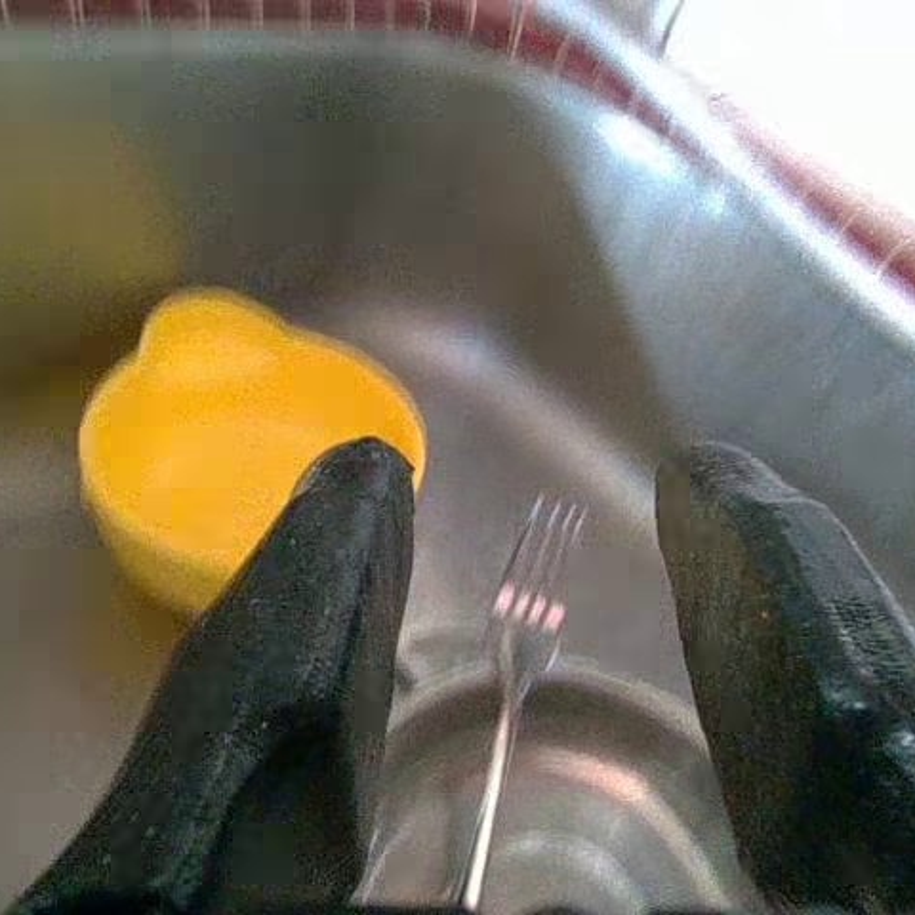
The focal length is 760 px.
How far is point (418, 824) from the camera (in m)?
0.215
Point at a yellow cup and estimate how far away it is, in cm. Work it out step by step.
Location: (220, 437)
Opposite edges: (91, 509), (357, 353)
Apparent size = sqrt((357 - 91)^2 + (509 - 353)^2) = 308 px
True size ≈ 10.5 cm
Depth = focal length * true size / apparent size = 760 * 10.5 / 308 = 25.9 cm
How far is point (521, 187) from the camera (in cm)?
31.6
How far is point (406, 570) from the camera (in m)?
0.091
